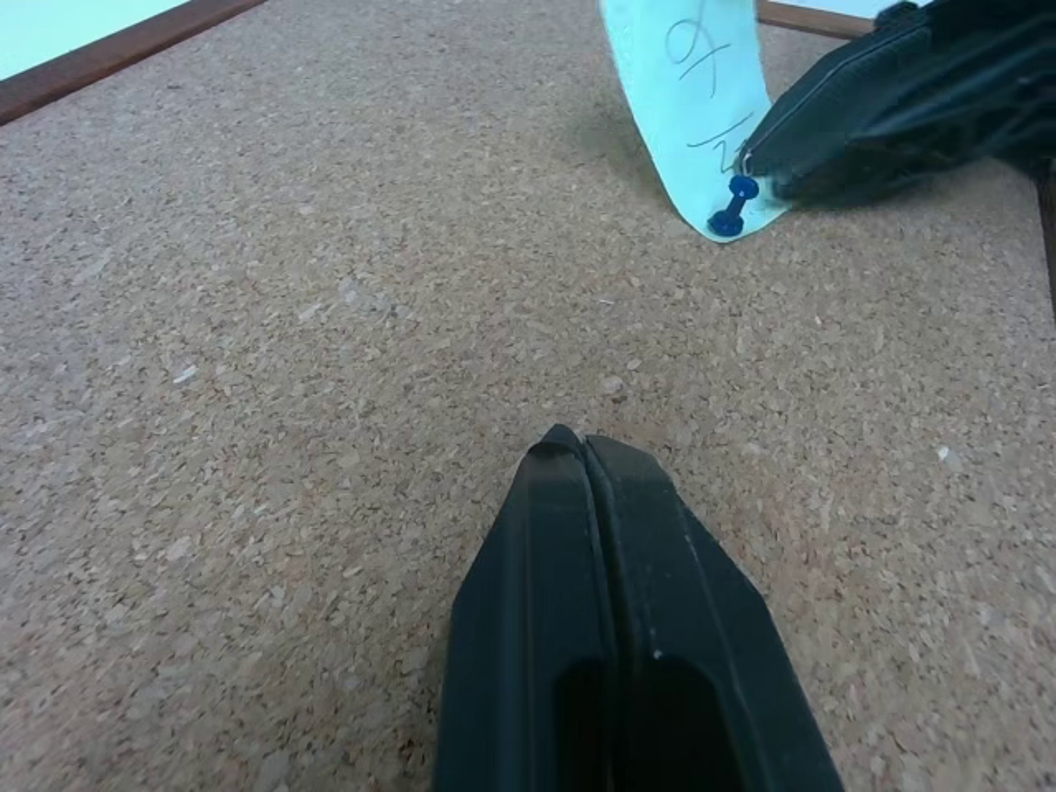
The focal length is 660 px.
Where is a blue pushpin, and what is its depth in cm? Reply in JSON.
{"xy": [728, 223], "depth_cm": 15.2}
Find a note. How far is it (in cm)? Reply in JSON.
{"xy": [683, 53], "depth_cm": 14.9}
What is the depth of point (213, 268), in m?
0.138
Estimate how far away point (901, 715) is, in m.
0.086
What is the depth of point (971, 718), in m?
0.086
